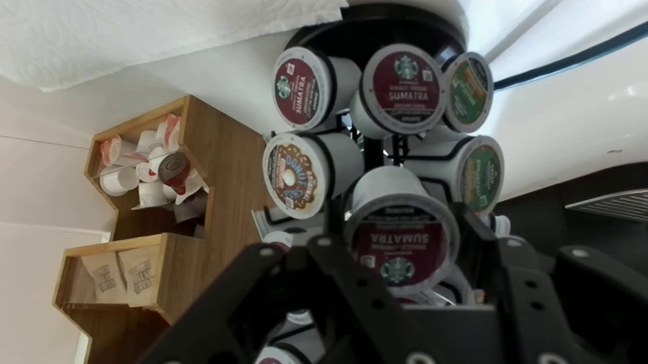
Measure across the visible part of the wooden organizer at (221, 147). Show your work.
Actual size: about 25.4 cm
Edge pixels: (55, 307), (241, 124)
Size in pixels = sqrt((241 - 55)^2 + (307 - 124)^2) = 261 px
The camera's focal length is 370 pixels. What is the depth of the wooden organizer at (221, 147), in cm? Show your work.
Distance = focal length * actual size / size in pixels = 370 * 25.4 / 261 = 36.0 cm
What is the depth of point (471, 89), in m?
0.233
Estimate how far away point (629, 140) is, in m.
0.422
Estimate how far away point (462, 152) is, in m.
0.208
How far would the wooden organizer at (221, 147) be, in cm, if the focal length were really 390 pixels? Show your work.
Distance = focal length * actual size / size in pixels = 390 * 25.4 / 261 = 38.0 cm
